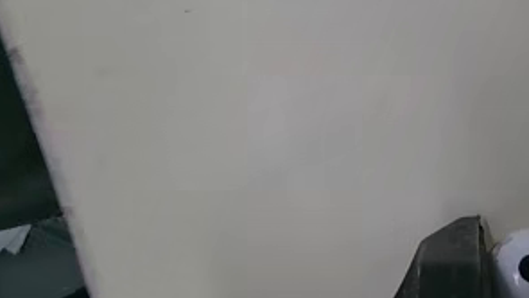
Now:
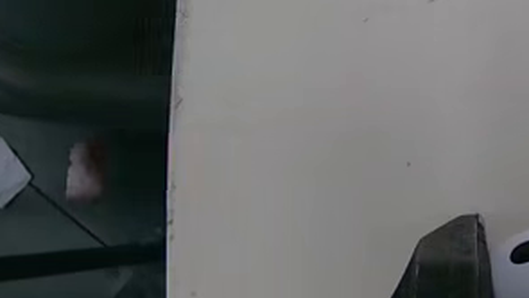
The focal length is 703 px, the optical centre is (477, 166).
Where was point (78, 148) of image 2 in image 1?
hidden
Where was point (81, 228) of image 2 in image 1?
hidden
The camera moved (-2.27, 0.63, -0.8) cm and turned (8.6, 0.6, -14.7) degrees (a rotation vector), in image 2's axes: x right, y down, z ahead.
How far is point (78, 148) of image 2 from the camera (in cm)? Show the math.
Match in image 1: hidden, so can't triangulate
Depth: about 82.2 cm
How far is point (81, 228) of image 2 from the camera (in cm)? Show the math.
Match in image 1: hidden, so can't triangulate
Depth: about 82.6 cm
